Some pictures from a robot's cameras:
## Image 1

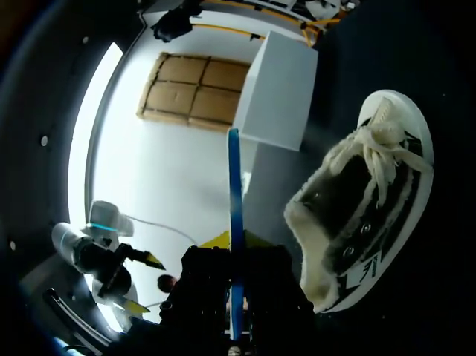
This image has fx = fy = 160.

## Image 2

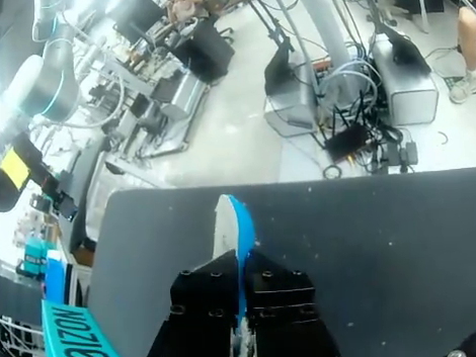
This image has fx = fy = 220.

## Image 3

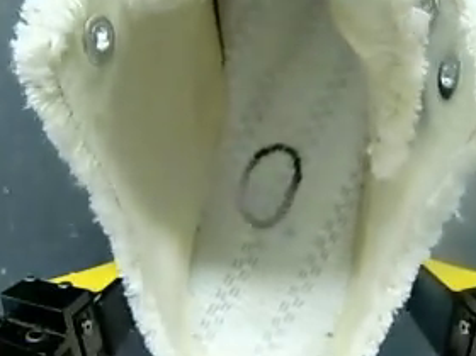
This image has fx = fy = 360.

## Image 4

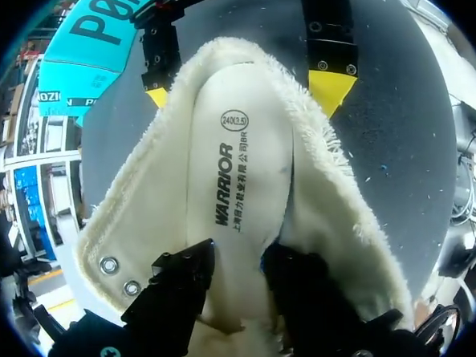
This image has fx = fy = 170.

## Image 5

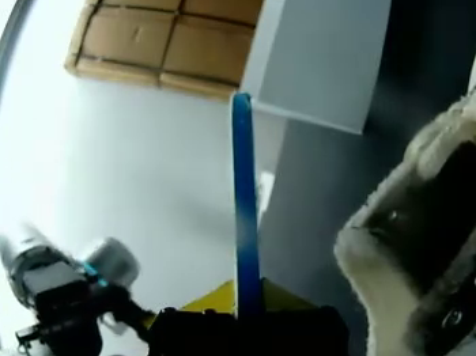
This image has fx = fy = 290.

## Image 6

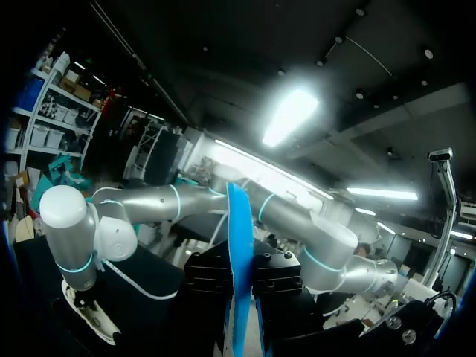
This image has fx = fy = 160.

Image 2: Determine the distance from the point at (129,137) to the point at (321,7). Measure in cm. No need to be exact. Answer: As the crow flies, the point at (129,137) to the point at (321,7) is 300 centimeters.
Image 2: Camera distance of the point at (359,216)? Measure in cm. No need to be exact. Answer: The distance from the camera to the point at (359,216) is 17 centimeters.
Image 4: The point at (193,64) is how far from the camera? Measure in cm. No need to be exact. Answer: The depth of the point at (193,64) is 7 centimeters.
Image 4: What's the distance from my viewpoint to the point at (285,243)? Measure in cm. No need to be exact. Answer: Seen from the camera, the point at (285,243) lies at a depth of 9 centimeters.
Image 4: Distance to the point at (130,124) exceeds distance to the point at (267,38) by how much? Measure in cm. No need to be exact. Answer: The difference in camera distance, the point at (130,124) minus the point at (267,38), is 8 centimeters.
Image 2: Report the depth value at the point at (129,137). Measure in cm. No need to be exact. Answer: The depth of the point at (129,137) is 284 centimeters.
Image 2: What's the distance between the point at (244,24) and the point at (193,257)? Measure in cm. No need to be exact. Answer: The real-world distance between the point at (244,24) and the point at (193,257) is approximately 305 centimeters.
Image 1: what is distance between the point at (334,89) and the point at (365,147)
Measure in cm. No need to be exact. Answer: The straight-line distance between the point at (334,89) and the point at (365,147) is 23 centimeters.
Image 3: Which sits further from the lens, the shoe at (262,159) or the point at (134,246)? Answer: When the point at (134,246) and the shoe at (262,159) are compared by camera distance, the farther is the shoe at (262,159).
